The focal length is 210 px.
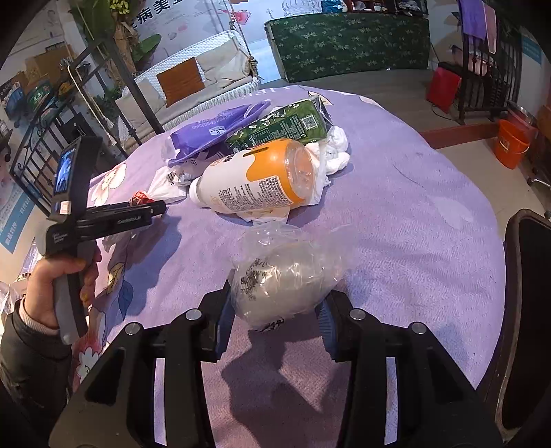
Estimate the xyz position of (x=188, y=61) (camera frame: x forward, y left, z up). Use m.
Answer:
(1.222, 0.708, 1.293)

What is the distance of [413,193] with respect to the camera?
16.0cm

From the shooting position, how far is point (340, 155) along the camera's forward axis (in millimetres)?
211

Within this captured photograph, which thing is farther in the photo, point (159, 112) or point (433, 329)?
point (159, 112)

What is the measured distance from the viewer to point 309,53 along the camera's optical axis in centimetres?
155.9

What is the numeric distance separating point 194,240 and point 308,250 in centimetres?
16.3

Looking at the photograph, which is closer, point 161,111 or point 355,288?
point 355,288

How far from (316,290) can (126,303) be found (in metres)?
0.22

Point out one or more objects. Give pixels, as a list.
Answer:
- crumpled clear plastic bag [282,275]

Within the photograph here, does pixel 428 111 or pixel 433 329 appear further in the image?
pixel 428 111

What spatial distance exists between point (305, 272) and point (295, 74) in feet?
7.36

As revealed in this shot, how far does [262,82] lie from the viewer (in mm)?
2060

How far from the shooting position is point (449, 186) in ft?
0.48

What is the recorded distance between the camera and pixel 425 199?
0.15 m

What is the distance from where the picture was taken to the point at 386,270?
5.16 inches

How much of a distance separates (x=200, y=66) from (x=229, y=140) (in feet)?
5.46

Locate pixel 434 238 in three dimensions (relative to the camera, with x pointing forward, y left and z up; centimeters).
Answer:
(13.0, -12.0, -1.2)

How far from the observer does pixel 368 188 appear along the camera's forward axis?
0.605 feet
